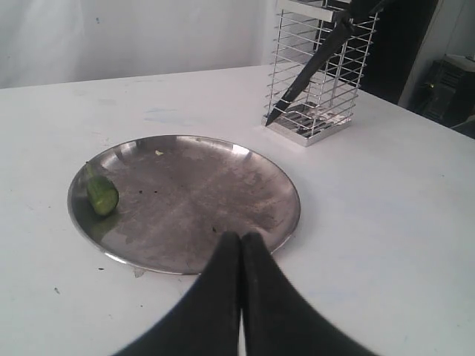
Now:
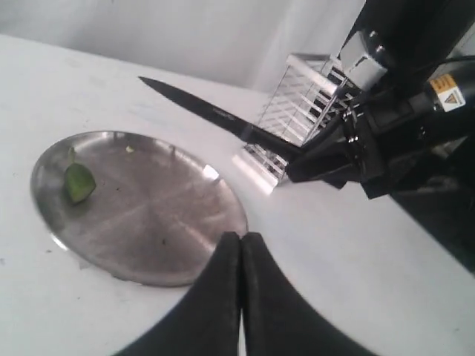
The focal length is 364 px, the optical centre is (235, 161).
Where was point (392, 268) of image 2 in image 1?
[466, 190]
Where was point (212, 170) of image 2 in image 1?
[241, 148]
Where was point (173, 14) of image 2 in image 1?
[159, 15]
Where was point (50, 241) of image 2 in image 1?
[101, 258]
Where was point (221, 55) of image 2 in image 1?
[219, 40]
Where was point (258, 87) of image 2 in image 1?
[267, 60]
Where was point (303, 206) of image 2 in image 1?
[348, 156]
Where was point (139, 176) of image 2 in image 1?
[171, 174]
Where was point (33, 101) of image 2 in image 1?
[50, 137]
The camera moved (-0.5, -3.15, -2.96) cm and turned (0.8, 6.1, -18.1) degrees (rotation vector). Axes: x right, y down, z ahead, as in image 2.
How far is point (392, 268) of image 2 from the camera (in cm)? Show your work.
Match in image 1: (466, 190)
Lens distortion: small
With the camera's turn undone = (466, 190) rotated by (-0.8, -6.1, 18.1) degrees = (396, 254)
Parallax in y = 254 - 268 = -14 px
Pixels from centre = 254 - 161 = 93 px
Depth = (focal length * move down - pixels from centre * move ahead) / parallax = (364 * (-3.15) - 93 * (-2.96)) / (-14) = (-1146.6 - (-275.28)) / (-14) = -871.32 / (-14) = 62.2 cm
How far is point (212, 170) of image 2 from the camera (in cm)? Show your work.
Match in image 1: (241, 148)
Lens distortion: small
With the camera's turn undone = (241, 148) rotated by (-0.8, -6.1, 18.1) degrees = (206, 149)
Parallax in y = 149 - 170 = -21 px
Pixels from centre = 149 - 161 = -12 px
Depth = (focal length * move down - pixels from centre * move ahead) / parallax = (364 * (-3.15) - (-12) * (-2.96)) / (-21) = (-1146.6 - 35.52) / (-21) = -1182.12 / (-21) = 56.3 cm
